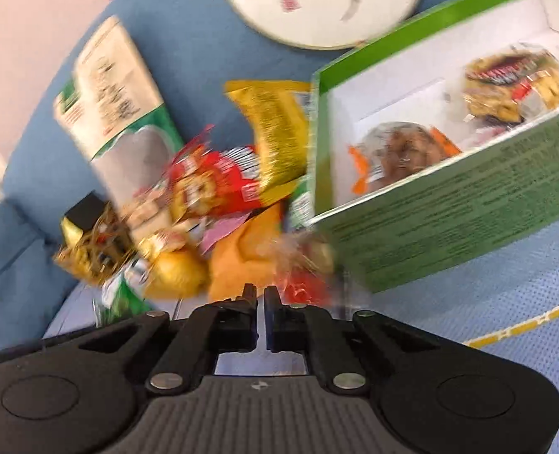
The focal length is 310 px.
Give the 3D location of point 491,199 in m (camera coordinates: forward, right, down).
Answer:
(0.114, 0.094, -0.011)

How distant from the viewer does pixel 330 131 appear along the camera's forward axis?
0.730 feet

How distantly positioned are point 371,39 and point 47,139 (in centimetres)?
56.6

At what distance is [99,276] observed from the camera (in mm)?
409

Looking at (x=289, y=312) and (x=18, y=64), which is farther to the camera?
(x=18, y=64)

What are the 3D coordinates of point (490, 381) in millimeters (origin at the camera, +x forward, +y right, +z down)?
(50, 47, 34)

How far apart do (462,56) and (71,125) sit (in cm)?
50.1

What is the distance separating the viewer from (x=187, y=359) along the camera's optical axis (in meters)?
0.065

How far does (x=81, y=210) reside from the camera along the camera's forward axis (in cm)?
38.8

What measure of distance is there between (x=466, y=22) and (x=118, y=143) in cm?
41.5

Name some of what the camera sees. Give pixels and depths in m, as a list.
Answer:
- green box [467,224]: 0.125 m

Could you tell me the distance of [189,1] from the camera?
292 mm

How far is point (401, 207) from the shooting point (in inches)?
4.82

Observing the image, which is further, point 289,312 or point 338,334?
point 289,312

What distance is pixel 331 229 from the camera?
0.439ft

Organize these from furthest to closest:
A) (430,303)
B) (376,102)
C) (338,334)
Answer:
(376,102), (430,303), (338,334)

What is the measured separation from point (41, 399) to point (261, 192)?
0.208 meters

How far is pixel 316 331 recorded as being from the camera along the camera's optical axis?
0.083 meters
